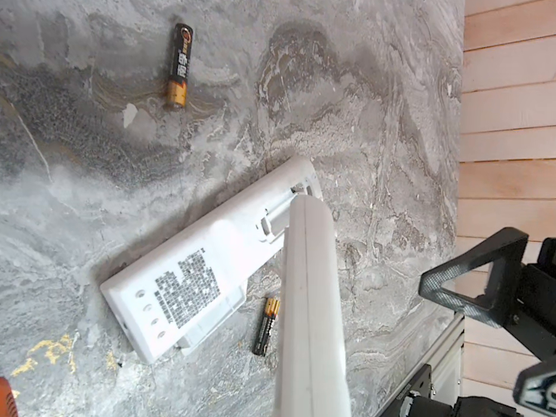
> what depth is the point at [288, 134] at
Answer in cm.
33.4
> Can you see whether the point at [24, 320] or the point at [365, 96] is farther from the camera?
point at [365, 96]
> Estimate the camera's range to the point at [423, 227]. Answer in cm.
57.4
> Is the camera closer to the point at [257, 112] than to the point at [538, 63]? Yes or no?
yes
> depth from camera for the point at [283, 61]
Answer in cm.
32.7
